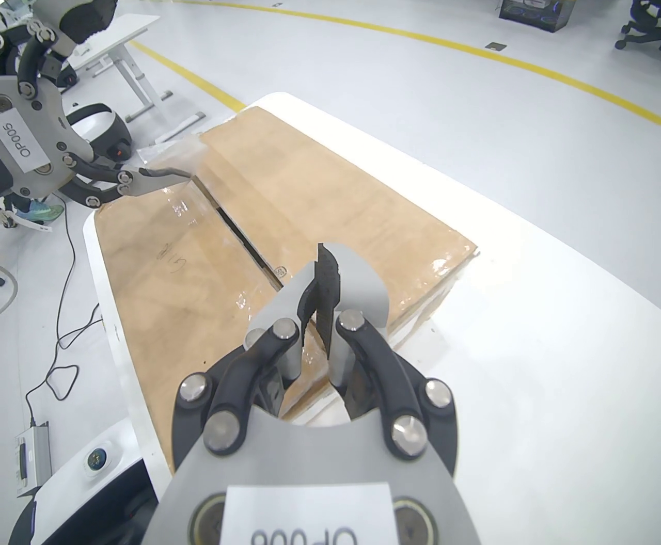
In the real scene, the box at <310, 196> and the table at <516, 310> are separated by 0.28 meters, point to point.
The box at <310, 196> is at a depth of 0.21 meters.
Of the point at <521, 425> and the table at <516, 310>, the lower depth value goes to the point at <521, 425>.
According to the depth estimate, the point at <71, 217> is 1.61 meters from the camera.
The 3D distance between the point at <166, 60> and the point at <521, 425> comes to 3.90 meters.
